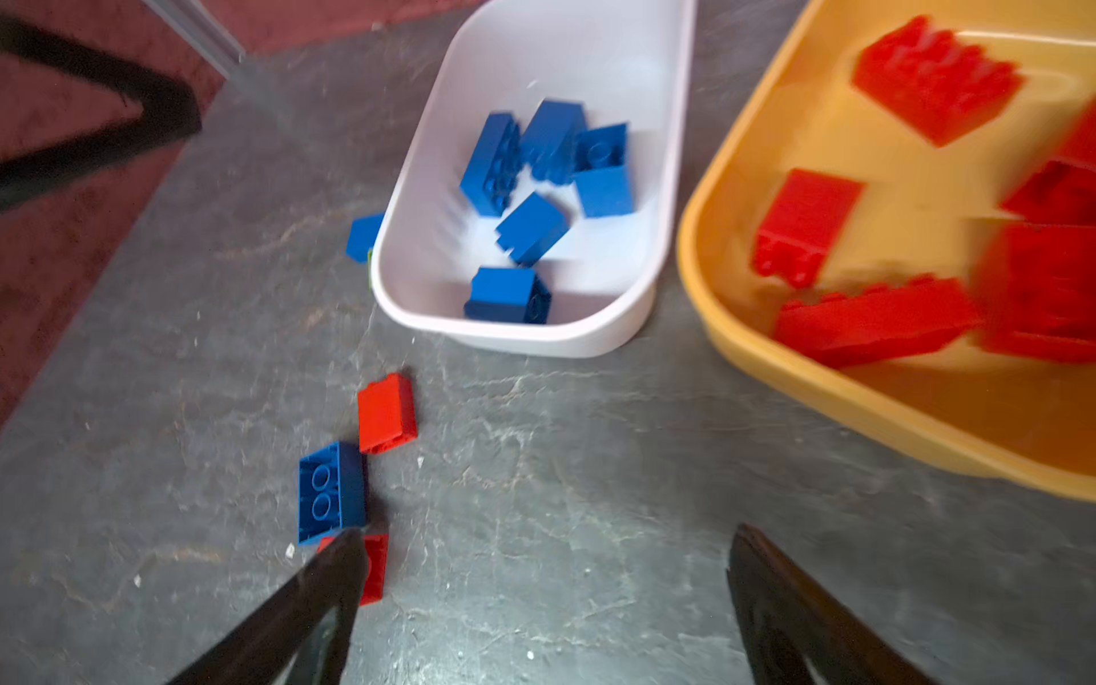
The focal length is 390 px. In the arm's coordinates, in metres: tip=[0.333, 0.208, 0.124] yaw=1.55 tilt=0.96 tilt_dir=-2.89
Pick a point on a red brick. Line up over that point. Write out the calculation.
Red brick: at (387, 421)
Spot straight below the gripper: (617, 540)
Offset right in the picture ~ -0.134 m
Offset up in the picture ~ 0.061 m
Picture right, in the arm's axes = (cos(yaw), sin(yaw)) = (cos(1.55), sin(1.55)) = (0.021, 1.000)
Picture up, in the arm's axes = (-sin(yaw), cos(yaw)) = (-1.000, 0.021)
Move = offset right * picture right + offset up * picture up = -0.134 * (0.021, 1.000) + 0.061 * (-1.000, 0.021) = (-0.064, -0.133) m
Goal = tip + move = (0.333, 0.208) + (-0.064, -0.133) = (0.269, 0.075) m
Length of the move = sqrt((-0.064)**2 + (-0.133)**2) = 0.148 m
Lined up before the move (within 0.02 m)? 0.148 >= 0.02, so no
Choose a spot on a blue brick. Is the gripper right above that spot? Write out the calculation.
Blue brick: at (329, 495)
Spot straight below the gripper: (617, 540)
Offset right in the picture ~ -0.164 m
Offset up in the picture ~ 0.022 m
Picture right, in the arm's axes = (cos(yaw), sin(yaw)) = (cos(1.55), sin(1.55)) = (0.021, 1.000)
Picture up, in the arm's axes = (-sin(yaw), cos(yaw)) = (-1.000, 0.021)
Move = offset right * picture right + offset up * picture up = -0.164 * (0.021, 1.000) + 0.022 * (-1.000, 0.021) = (-0.025, -0.164) m
Goal = tip + move = (0.333, 0.208) + (-0.025, -0.164) = (0.308, 0.044) m
Length of the move = sqrt((-0.025)**2 + (-0.164)**2) = 0.166 m
Lined up (within 0.02 m)? 0.166 >= 0.02, so no
